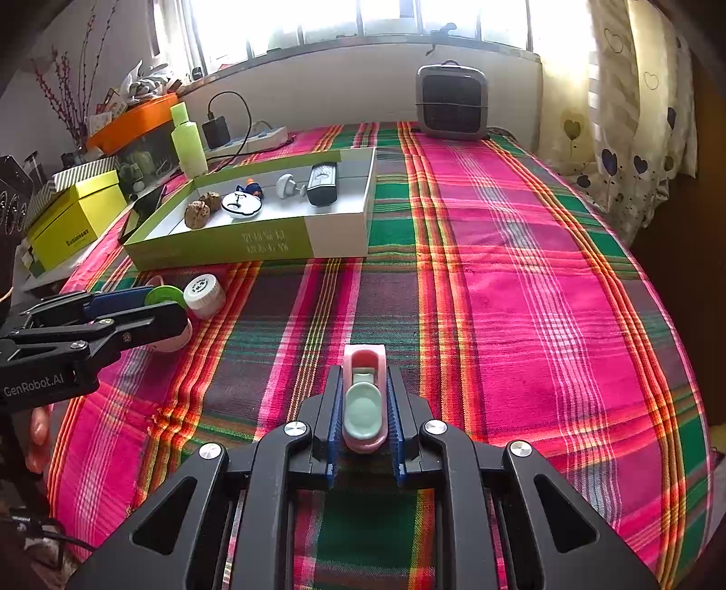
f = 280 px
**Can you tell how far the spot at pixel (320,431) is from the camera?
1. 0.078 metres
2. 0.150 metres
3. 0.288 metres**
1.

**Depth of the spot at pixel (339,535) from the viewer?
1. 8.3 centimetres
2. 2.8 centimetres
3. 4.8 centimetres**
1.

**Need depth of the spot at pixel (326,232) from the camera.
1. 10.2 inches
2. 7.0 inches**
2.

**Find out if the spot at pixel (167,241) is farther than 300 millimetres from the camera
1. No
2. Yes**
1.

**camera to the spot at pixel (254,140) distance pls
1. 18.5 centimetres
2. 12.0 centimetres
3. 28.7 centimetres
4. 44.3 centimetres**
4.

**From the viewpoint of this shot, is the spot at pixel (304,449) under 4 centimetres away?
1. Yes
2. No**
2.

